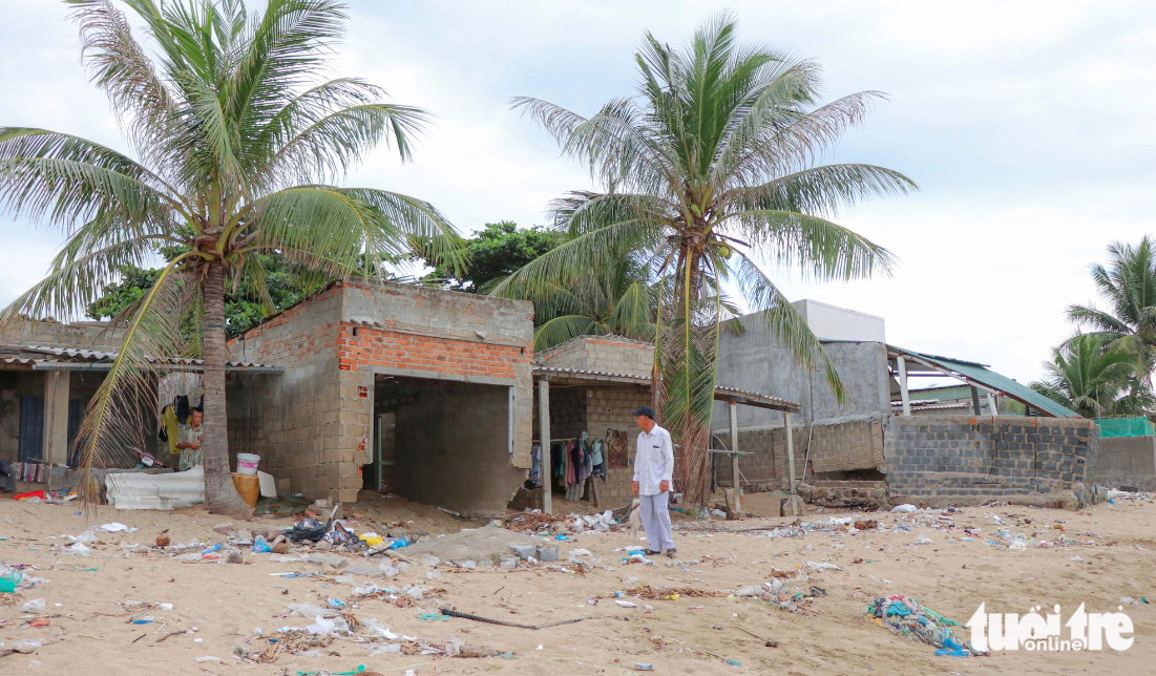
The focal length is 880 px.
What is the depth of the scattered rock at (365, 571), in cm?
689.8
